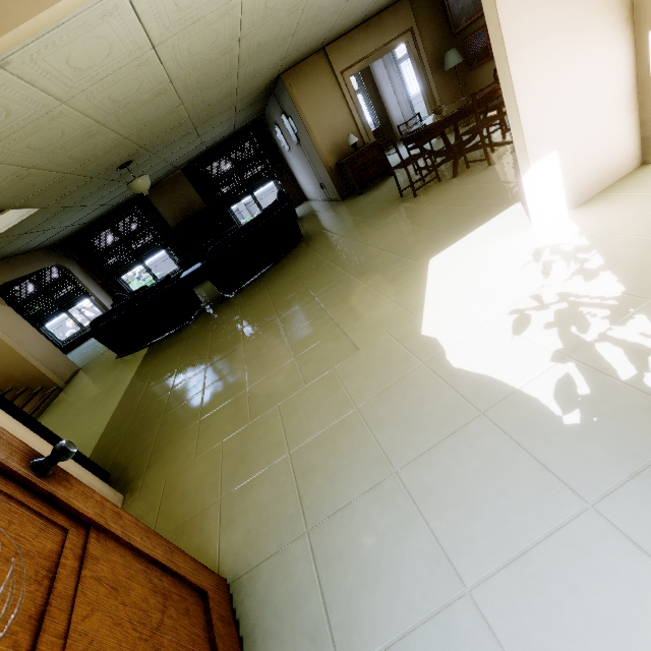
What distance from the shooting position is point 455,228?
339cm

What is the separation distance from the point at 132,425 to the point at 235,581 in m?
2.62

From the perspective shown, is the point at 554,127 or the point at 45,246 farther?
the point at 45,246

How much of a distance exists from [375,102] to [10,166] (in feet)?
34.9

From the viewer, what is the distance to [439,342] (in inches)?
83.3

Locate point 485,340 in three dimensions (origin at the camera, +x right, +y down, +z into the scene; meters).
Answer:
(0.95, 0.09, 1.93)

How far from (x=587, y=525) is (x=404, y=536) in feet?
2.04

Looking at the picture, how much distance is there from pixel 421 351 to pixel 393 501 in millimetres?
983

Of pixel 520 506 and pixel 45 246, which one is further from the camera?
pixel 45 246

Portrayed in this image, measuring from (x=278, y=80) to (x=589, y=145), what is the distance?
6.67 m

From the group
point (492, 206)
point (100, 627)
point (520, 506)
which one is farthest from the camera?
point (492, 206)

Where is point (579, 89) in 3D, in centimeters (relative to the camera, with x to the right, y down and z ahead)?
(174, -162, 223)

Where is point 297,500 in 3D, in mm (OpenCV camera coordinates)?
(-146, 914, 1696)

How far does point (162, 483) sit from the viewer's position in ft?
7.92

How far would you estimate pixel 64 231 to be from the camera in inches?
340

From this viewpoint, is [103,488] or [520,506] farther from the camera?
[103,488]

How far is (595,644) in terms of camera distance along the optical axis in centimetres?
86

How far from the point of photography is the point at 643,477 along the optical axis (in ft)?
3.55

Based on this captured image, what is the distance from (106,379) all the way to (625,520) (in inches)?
262

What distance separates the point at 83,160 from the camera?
473 cm

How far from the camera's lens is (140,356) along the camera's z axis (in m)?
5.74

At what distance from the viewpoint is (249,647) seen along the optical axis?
1.27 m

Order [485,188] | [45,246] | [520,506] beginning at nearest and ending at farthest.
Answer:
[520,506]
[485,188]
[45,246]
